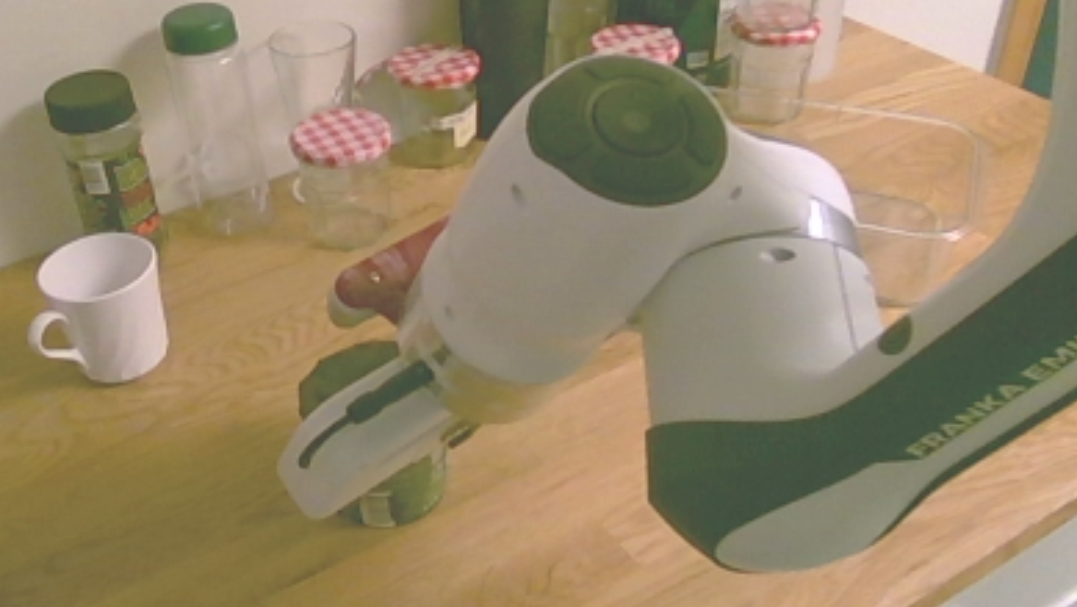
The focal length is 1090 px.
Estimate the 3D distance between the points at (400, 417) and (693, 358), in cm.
14.6
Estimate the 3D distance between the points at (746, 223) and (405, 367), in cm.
17.5
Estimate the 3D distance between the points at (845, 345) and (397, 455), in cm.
22.1
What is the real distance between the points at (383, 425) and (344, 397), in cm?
2.2
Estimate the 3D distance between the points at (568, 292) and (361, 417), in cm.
11.9
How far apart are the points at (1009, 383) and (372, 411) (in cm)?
25.2
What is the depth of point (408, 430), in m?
0.503
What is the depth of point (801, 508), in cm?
38.5
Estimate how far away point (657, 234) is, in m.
0.388
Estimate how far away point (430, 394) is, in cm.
51.3
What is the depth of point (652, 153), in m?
0.383
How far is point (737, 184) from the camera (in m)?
0.400
